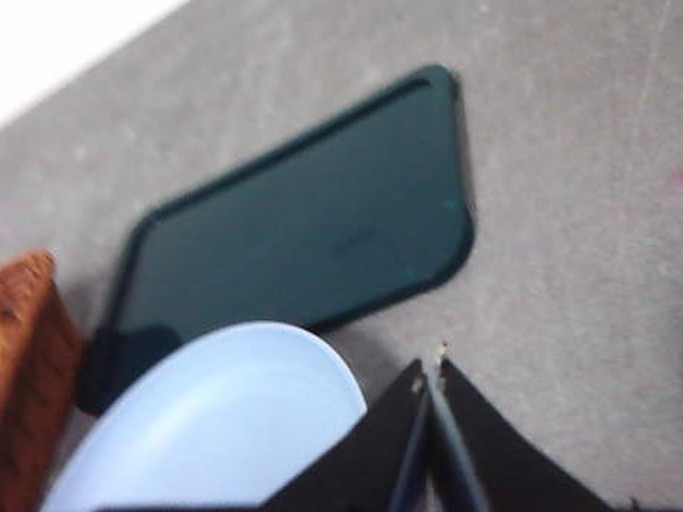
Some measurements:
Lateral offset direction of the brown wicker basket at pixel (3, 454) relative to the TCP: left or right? I'd say left.
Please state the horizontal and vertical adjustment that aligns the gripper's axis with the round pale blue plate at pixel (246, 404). It's 3.5 inches to the left and 4.5 inches down.
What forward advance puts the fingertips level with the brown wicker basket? About 6.8 inches along the axis.
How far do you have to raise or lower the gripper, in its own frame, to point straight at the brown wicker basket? Approximately 5.7 inches down.
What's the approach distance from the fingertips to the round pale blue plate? Estimated 6.7 inches.
